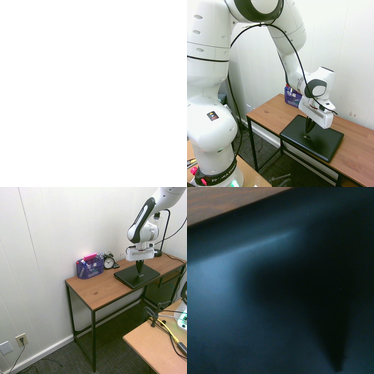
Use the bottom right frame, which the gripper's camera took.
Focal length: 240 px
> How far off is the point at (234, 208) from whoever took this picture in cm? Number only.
17.4
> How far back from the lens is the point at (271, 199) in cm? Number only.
16.5
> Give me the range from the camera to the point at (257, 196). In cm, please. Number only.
17.2
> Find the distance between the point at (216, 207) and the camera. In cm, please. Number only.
17.5
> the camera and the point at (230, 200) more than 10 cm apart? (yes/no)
yes
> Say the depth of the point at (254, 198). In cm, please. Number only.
17.2
